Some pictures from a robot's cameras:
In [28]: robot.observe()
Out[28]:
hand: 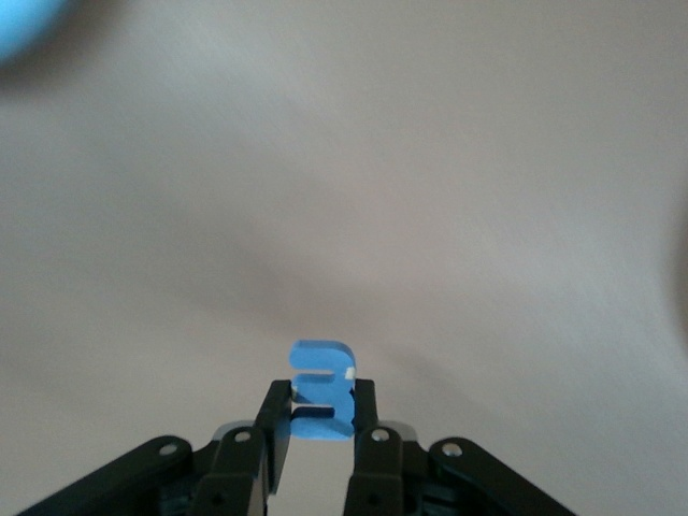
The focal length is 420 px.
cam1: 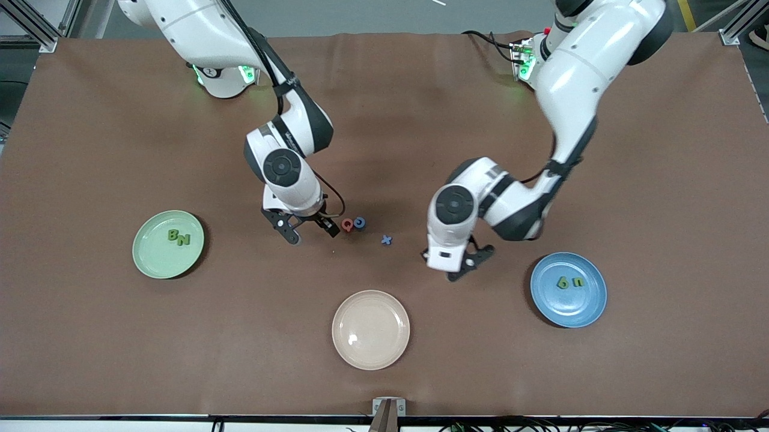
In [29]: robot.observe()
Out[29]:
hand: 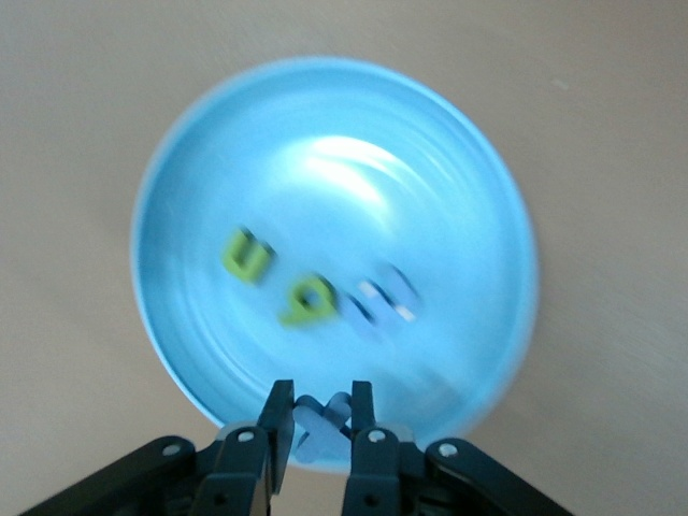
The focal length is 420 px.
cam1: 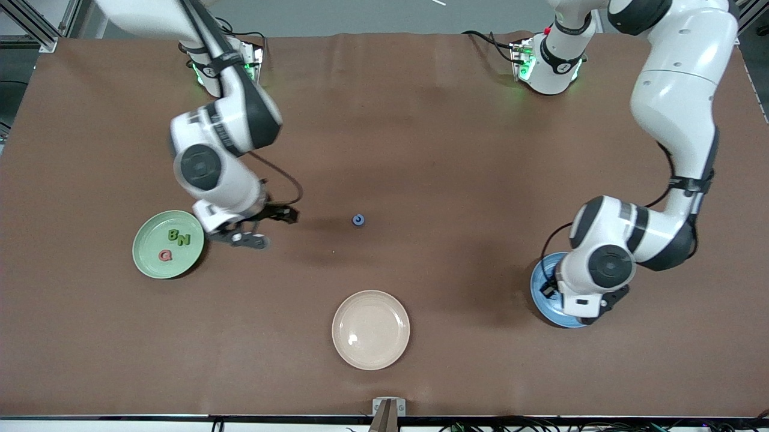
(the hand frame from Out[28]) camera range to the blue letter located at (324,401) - 5.7 inches
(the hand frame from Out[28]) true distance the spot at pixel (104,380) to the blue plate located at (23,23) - 7.6 inches
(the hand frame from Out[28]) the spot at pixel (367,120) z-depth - 8.4 inches
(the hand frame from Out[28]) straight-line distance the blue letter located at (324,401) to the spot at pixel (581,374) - 5.9 inches
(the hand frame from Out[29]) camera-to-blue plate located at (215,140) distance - 8.3 inches
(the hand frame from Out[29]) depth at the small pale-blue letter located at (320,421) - 5.7 inches
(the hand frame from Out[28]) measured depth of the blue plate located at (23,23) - 8.0 inches
